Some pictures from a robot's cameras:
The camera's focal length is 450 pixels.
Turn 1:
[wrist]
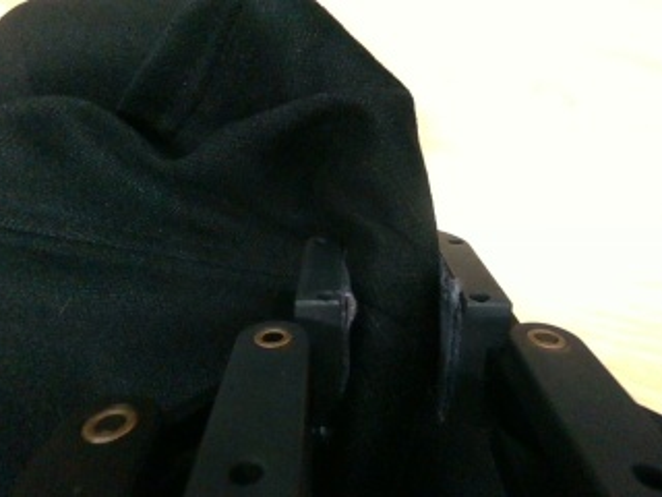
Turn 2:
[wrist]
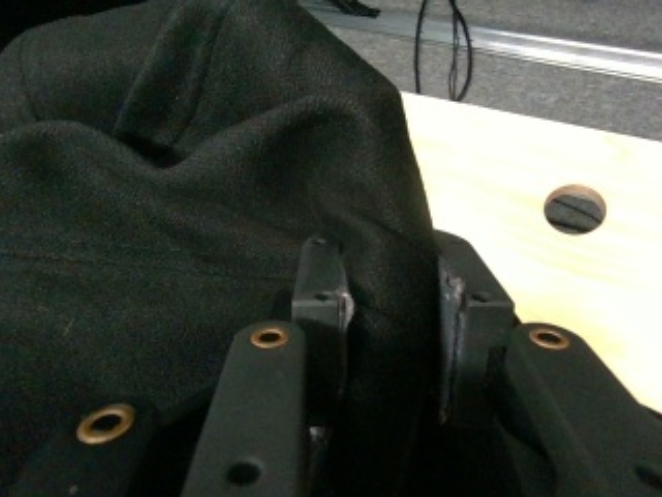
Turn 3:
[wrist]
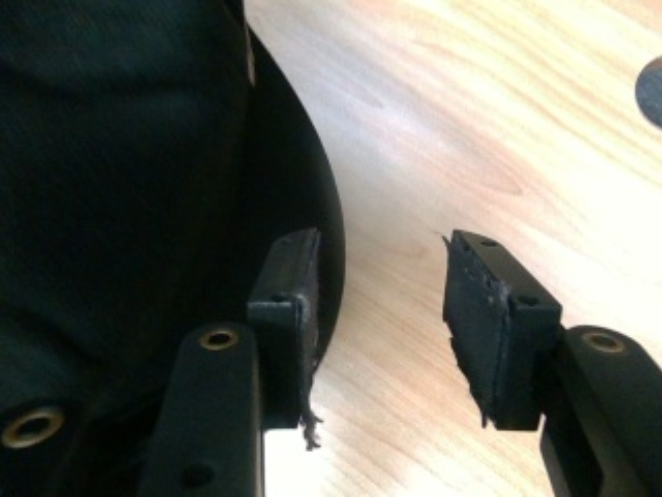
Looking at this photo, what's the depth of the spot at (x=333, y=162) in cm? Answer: 27.5
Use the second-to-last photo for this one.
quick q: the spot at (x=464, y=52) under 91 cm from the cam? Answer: No.
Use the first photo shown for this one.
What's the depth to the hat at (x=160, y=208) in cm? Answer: 15.5
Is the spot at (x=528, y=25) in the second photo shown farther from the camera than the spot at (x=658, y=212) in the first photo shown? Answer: Yes.
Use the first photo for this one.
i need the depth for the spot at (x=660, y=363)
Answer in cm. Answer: 21.1
